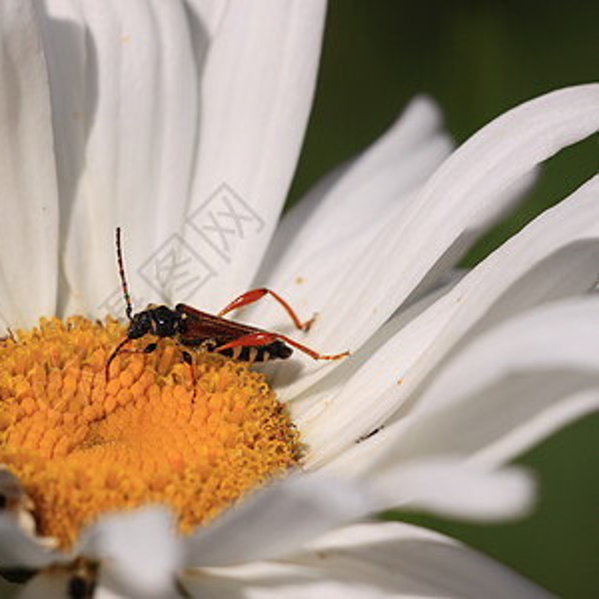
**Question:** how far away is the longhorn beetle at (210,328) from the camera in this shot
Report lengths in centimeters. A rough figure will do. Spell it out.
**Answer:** twelve centimetres

